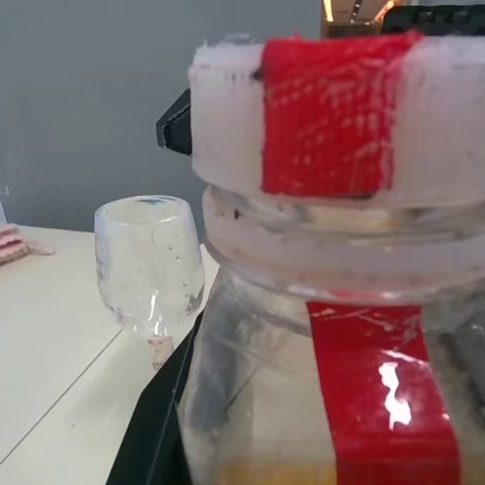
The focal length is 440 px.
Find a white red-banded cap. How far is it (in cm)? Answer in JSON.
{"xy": [407, 120], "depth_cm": 5.9}
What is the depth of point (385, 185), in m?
0.06
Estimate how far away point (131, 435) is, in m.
0.06
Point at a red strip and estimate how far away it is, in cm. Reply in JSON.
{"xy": [329, 88], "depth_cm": 5.8}
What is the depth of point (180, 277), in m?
0.28
